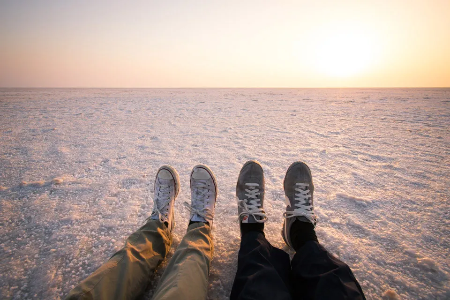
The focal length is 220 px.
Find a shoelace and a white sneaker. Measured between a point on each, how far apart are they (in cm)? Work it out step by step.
Shoelace: pixel (302, 204), depth ≈ 69.6 cm
White sneaker: pixel (165, 196), depth ≈ 71.5 cm
Offset across the image ≈ 43.6 cm
Depth offset = 71.5 − 69.6 = 1.9 cm
Total distance = √(offset across the image² + depth offset²) = √(43.6² + 1.9²) = 43.6 cm
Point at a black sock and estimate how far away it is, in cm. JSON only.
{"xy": [302, 233], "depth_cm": 60.2}
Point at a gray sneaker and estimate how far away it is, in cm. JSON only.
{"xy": [298, 198], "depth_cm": 71.6}
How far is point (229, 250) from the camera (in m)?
0.61
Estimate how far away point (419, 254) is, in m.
0.58
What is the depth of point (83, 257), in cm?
57.3
